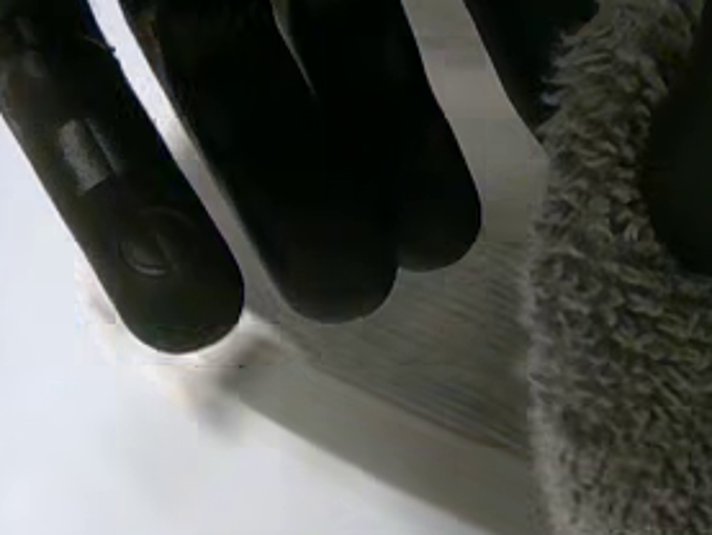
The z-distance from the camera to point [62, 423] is 340 millimeters.
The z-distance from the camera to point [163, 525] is 289 millimeters.
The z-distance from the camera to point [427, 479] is 230 millimeters.
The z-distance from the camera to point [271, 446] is 269 millimeters.
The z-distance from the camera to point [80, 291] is 358 millimeters.
